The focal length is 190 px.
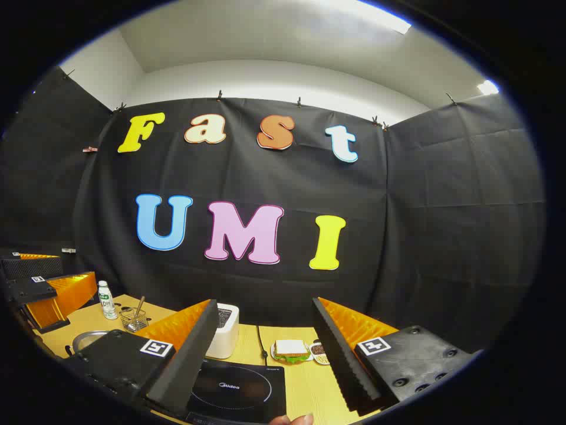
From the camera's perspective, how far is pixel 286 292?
89.4cm

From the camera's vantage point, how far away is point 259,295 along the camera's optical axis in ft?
2.854

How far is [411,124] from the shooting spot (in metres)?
0.948

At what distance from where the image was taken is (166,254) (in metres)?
0.821

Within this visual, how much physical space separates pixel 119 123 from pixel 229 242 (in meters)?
1.136

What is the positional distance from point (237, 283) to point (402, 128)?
4.936ft

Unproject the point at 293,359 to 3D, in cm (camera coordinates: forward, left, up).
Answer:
(42.8, -5.1, -51.3)

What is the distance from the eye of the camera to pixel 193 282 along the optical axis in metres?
0.830

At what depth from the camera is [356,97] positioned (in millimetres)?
1262

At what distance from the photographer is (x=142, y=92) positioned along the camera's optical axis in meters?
0.833

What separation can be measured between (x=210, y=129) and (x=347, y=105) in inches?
41.12

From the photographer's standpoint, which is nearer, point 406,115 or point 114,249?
point 114,249

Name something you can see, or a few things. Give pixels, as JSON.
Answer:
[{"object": "black induction cooktop", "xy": [239, 391]}]

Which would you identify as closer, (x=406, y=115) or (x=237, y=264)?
(x=237, y=264)

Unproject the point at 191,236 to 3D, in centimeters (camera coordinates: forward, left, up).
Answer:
(86.1, 44.9, -13.7)

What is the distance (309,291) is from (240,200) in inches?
25.11

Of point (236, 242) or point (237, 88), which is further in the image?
point (237, 88)

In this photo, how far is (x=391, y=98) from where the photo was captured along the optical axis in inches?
51.68
